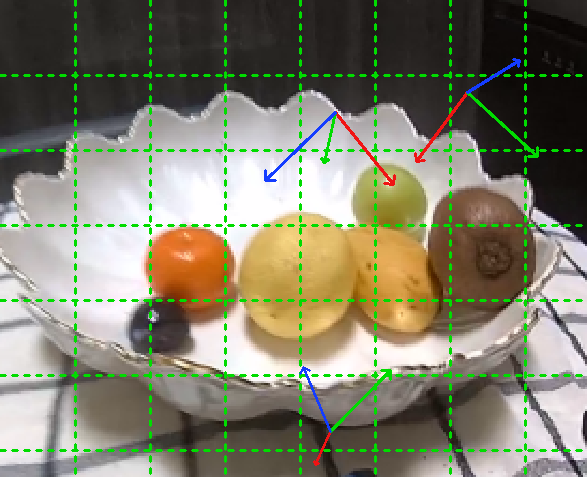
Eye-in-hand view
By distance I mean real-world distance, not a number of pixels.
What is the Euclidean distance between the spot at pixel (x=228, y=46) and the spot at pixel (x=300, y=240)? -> 61.2 centimetres
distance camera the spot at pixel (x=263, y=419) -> 19.5 centimetres
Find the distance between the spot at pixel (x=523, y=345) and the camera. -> 24.4 centimetres
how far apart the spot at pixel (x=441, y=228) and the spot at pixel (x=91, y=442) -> 17.8 centimetres
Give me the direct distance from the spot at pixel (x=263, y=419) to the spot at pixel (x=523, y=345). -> 15.4 centimetres
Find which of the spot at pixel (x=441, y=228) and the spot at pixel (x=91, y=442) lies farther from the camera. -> the spot at pixel (x=441, y=228)
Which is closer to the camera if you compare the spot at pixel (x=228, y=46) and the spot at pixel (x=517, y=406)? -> the spot at pixel (x=517, y=406)
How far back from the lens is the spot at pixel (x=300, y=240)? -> 20.5 centimetres
